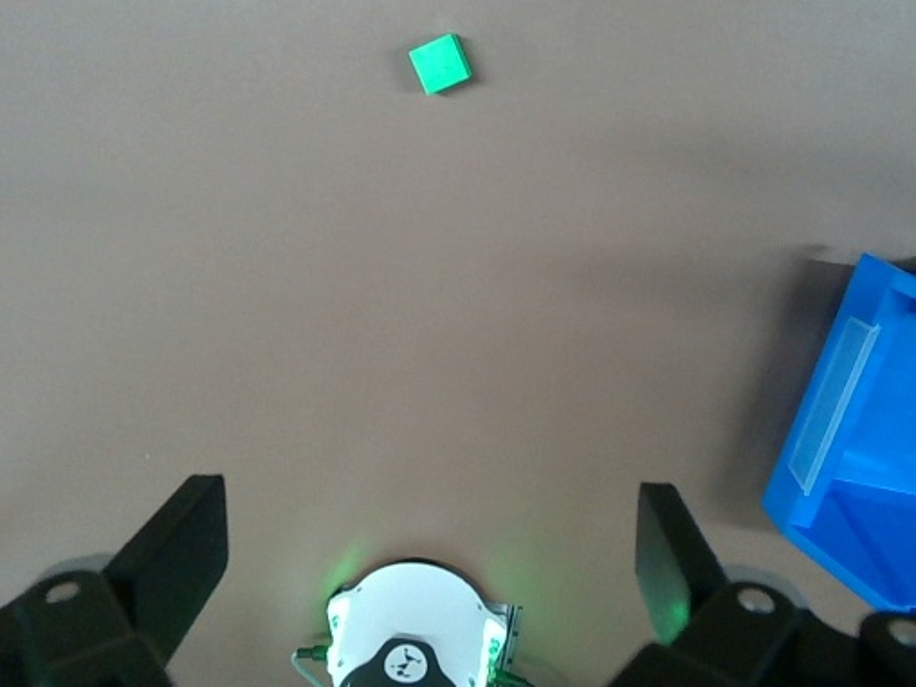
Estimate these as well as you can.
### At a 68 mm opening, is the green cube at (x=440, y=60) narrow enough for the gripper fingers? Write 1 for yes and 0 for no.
1

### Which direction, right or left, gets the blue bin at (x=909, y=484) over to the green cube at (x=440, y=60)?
left

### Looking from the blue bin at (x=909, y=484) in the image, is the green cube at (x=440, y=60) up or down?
up

